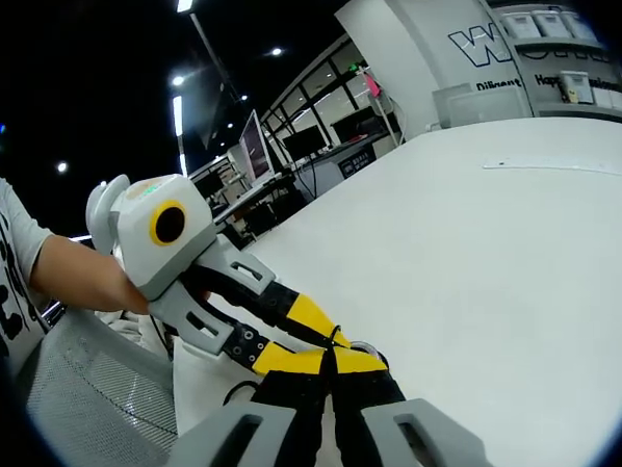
From the viewpoint of this photo, the surface at (396, 126) is 219 cm away.
Between the surface at (362, 129) and the surface at (314, 264), the greater distance from the camera belongs to the surface at (362, 129).
The depth at the surface at (174, 203) is 12 cm.
Along the camera's viewing axis, the surface at (504, 192) is 20 cm out.
Looking through the camera, the surface at (280, 92) is about 379 cm away.
The z-distance from the camera to the surface at (462, 389) is 8 cm.
